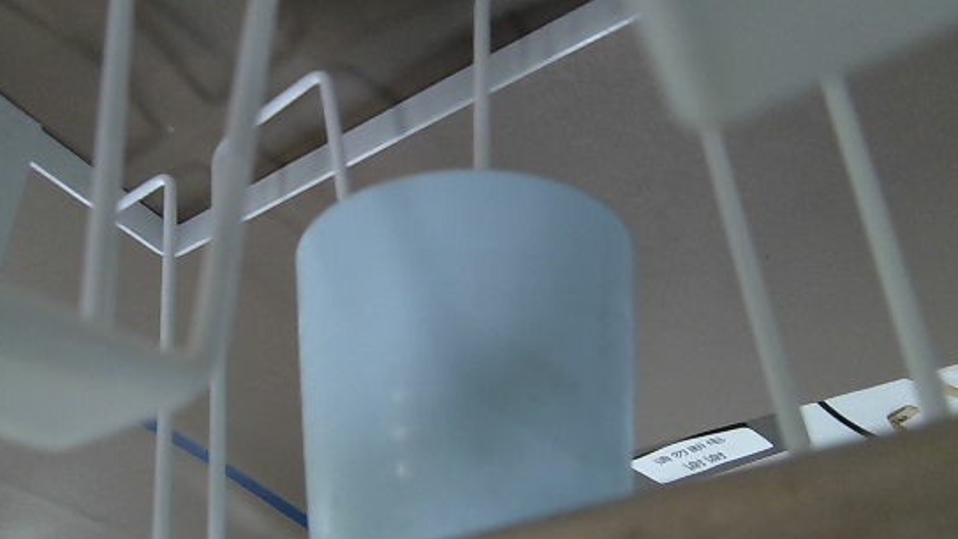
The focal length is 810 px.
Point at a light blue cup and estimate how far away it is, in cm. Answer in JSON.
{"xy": [464, 296], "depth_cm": 13.6}
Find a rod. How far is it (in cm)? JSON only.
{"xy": [832, 529], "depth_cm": 6.6}
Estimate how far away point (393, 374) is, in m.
0.137
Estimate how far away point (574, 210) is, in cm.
14.2
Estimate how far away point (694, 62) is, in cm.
9.5
